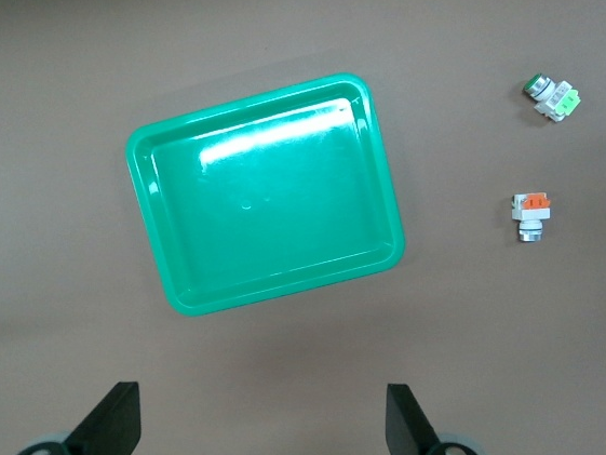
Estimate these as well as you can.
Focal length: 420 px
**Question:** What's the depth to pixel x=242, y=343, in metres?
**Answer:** 0.598

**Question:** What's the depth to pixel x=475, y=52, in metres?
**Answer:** 0.562

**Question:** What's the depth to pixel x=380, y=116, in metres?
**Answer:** 0.569

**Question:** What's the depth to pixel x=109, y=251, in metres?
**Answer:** 0.585

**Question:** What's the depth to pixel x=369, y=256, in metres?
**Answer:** 0.573

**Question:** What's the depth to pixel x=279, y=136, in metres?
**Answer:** 0.571

